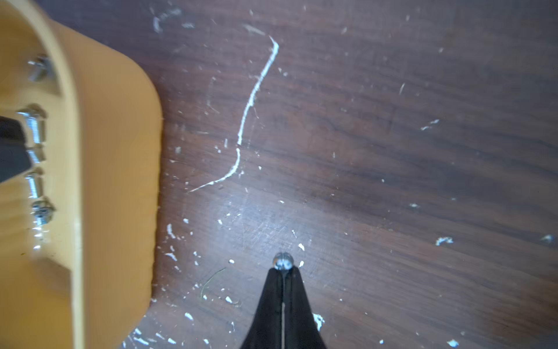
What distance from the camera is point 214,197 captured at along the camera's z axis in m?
0.154

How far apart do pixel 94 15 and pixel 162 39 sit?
61 millimetres

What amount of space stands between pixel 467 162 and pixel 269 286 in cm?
13.2

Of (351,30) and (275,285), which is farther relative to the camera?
(351,30)

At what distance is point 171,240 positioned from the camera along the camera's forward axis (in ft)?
0.556

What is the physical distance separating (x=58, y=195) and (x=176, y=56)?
0.172 m

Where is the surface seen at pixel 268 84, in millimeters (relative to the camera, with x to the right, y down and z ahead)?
(-7, -54, 132)

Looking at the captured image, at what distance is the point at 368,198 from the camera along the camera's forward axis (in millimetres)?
131

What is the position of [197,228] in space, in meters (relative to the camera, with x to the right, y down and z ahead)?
(-0.067, 0.044, 0.162)

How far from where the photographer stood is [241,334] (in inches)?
6.79

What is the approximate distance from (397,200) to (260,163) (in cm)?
9.5

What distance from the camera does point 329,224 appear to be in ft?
0.458

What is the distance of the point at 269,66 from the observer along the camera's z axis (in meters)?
0.129

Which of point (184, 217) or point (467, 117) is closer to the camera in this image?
point (467, 117)

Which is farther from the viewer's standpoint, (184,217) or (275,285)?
(184,217)

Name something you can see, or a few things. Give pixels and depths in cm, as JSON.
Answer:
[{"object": "screw", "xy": [283, 261], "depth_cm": 9.7}]

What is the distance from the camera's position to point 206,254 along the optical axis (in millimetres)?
165

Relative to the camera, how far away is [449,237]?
126 millimetres
